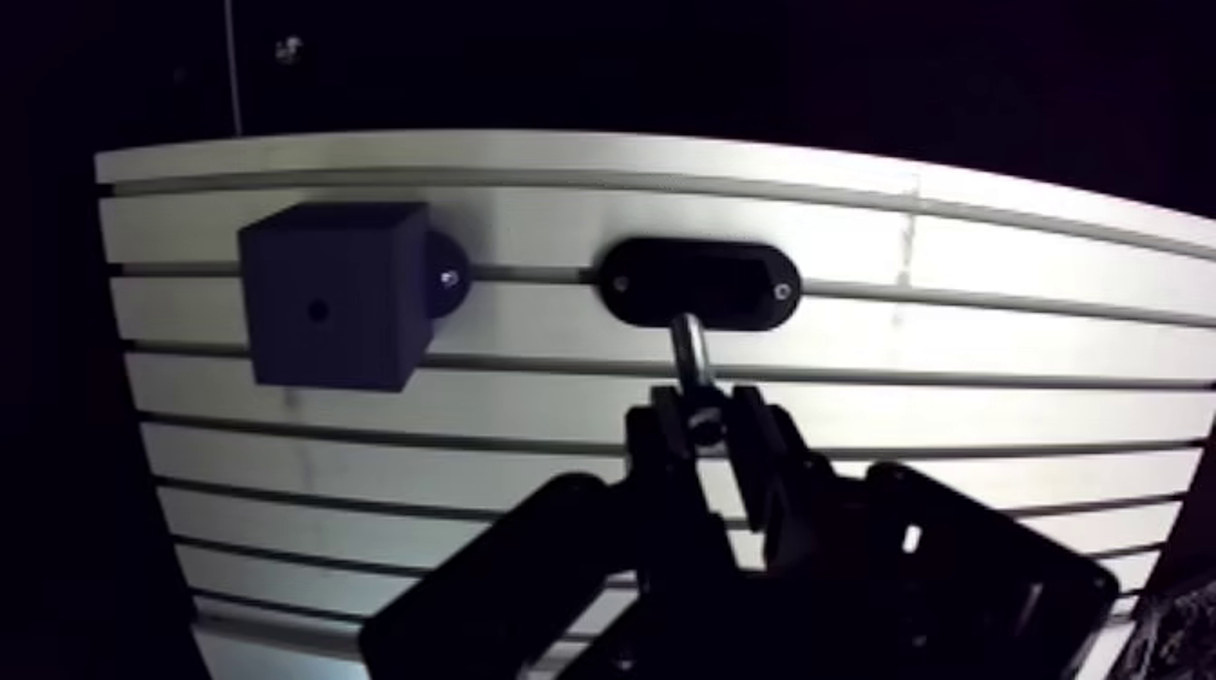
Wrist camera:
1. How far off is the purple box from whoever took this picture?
About 287 millimeters.
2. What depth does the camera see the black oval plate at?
About 344 millimeters.
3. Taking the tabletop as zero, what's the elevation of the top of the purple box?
About 73 millimeters.
